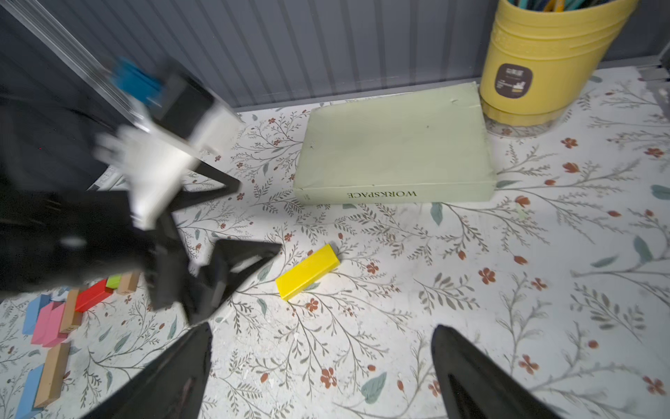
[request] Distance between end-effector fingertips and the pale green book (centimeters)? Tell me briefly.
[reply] 30.3 centimeters away.
